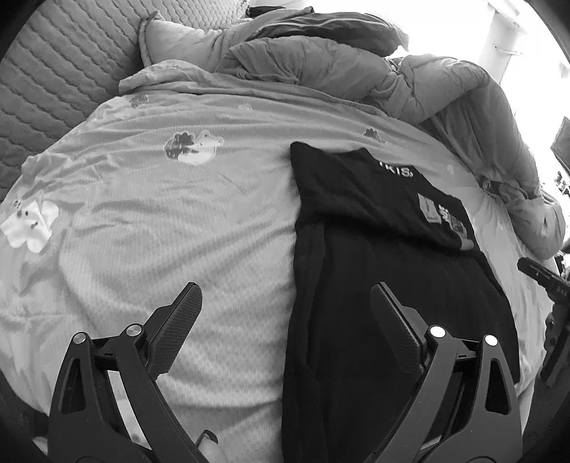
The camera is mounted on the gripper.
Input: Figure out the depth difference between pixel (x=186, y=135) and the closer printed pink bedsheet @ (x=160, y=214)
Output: roughly 4.1 in
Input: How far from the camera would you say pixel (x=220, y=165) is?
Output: roughly 11.6 in
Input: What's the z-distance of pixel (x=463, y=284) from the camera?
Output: roughly 9.3 in
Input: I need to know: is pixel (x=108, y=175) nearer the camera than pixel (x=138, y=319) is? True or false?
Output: false
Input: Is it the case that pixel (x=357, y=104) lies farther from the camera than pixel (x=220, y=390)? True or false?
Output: true
